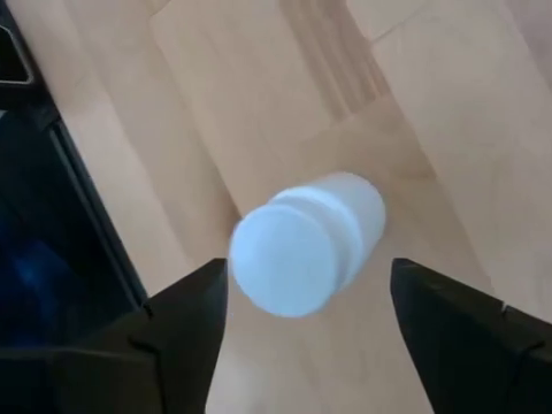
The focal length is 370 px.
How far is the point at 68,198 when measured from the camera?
25.0 cm

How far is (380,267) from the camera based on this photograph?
0.167 m

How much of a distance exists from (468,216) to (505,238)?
15 millimetres

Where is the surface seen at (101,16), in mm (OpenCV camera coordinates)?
(-99, -108, 209)

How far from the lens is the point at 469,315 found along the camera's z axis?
0.069 meters

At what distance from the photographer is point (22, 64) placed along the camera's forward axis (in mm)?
230

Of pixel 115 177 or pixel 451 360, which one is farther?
pixel 115 177

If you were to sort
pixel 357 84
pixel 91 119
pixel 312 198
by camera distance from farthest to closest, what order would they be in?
pixel 91 119
pixel 357 84
pixel 312 198

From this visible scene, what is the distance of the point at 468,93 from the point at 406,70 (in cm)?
2.5

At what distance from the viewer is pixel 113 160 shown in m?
0.226

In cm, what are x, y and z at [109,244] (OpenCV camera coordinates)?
(-10.8, 2.4, 24.1)

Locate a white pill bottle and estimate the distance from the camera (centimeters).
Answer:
[305,243], 10.4 centimeters

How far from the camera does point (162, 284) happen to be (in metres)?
0.227

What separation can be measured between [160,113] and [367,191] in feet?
0.401

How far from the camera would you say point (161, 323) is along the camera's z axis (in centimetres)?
6.6

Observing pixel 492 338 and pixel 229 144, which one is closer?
pixel 492 338

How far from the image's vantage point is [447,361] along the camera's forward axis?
7.7 cm

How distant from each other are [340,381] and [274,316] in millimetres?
46
